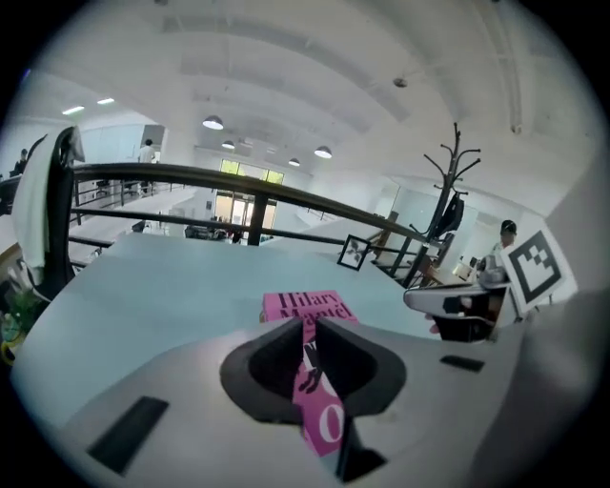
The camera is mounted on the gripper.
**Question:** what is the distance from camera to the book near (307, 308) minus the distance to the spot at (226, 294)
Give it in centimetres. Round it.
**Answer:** -6 cm.

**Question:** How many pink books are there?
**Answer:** There is one pink book.

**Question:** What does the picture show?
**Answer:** A fisheye view of a gripper over a pale table with a pink book, beside a black railing in a bright, open indoor space with hanging lamps.

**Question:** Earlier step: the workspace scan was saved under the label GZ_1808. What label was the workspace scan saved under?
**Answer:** The workspace scan was saved under GZ_1808.

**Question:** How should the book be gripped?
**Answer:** Gently, by its spine or edges, keeping it closed.

